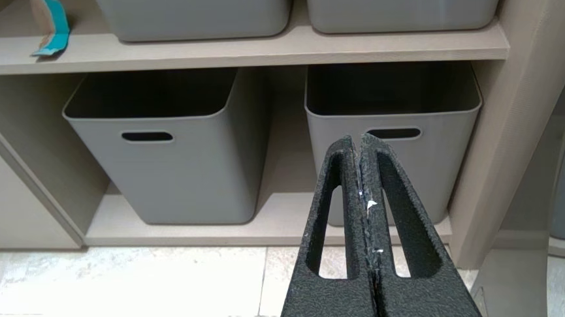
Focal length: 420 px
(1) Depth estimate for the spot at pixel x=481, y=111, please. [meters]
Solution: 0.596
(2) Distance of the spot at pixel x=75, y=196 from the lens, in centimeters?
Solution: 85.4
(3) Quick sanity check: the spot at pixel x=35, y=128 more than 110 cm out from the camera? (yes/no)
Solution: No
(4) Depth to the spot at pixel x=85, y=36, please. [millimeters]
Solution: 609
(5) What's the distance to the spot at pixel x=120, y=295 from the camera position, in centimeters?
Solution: 82.7
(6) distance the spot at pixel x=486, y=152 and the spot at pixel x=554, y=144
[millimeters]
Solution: 180
